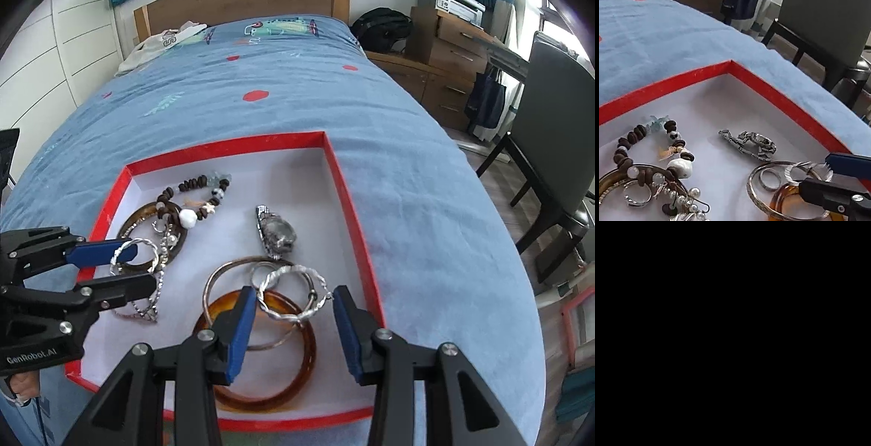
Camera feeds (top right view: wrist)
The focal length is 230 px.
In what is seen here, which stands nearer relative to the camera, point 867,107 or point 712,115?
point 712,115

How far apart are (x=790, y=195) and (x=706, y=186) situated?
0.236 feet

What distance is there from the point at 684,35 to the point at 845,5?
71.2 cm

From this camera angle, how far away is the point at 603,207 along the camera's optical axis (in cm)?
12.3

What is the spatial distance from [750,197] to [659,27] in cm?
31.9

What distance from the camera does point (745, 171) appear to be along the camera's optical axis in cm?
18.7

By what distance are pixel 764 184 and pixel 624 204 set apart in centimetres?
10.9

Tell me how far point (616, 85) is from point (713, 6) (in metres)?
1.67

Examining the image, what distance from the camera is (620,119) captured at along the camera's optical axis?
0.543 feet

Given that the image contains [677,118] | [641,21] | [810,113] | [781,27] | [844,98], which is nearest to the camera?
[677,118]

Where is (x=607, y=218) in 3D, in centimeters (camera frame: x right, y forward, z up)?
(-8.1, 11.9, -6.6)

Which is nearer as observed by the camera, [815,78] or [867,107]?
[867,107]

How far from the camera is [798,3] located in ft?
2.98

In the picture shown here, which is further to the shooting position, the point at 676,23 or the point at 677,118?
the point at 676,23

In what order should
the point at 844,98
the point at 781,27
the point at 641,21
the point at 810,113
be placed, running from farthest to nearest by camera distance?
the point at 844,98
the point at 781,27
the point at 641,21
the point at 810,113

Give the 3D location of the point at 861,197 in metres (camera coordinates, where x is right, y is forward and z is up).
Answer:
(0.080, 0.121, -0.047)

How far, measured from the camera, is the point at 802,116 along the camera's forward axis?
0.22 m

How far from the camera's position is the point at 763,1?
1669mm

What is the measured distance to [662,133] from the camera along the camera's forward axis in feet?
0.62

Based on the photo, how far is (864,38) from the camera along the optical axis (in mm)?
781

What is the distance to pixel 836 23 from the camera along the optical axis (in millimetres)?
820

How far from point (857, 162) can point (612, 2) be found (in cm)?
57.1

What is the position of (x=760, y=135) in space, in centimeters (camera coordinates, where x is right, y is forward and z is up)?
(2.2, 20.2, -2.1)
